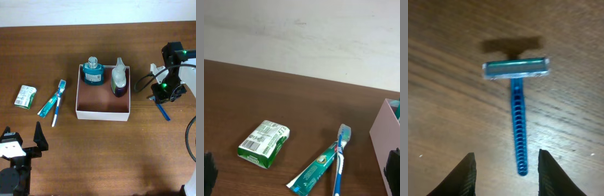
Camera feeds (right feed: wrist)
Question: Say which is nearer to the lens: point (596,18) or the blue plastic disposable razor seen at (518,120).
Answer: point (596,18)

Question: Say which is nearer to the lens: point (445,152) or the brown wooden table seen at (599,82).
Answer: the brown wooden table seen at (599,82)

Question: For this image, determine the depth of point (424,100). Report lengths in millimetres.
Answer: 151 millimetres

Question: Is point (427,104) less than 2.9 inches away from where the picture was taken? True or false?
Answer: false

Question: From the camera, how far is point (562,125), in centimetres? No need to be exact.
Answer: 15 centimetres

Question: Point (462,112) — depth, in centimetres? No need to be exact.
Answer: 15 centimetres

